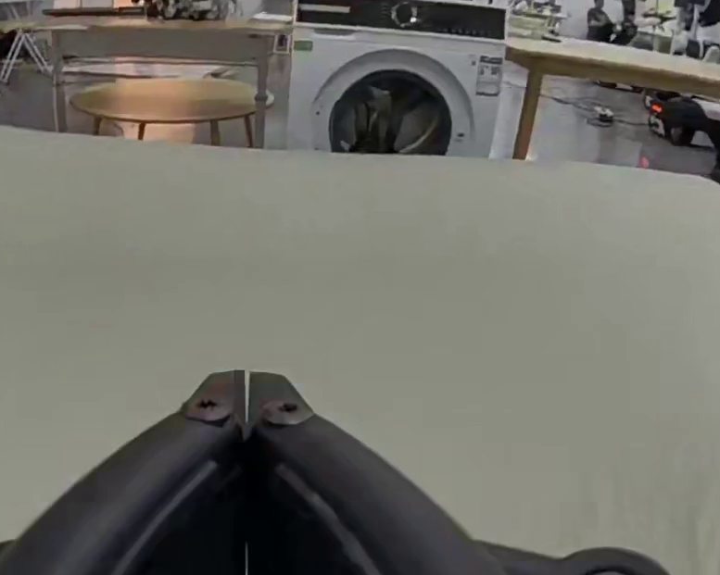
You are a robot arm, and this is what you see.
If I'm looking through this camera, how far away is the spot at (574, 446), in cm? -> 39.1 cm
Give the depth of the spot at (459, 375) relative to the camera. In cm, please. -> 45.3 cm
Compare the spot at (246, 313) with the spot at (562, 265): which one is closer to the camera? -> the spot at (246, 313)
Relative to the camera, is the spot at (562, 523) farther off than the spot at (492, 44)? -> nope
The spot at (531, 368) — depth, in cm? -> 46.8 cm
If you stretched a string from the spot at (459, 375) straight to the spot at (531, 368), how long would it be, in cm? -> 7.1 cm
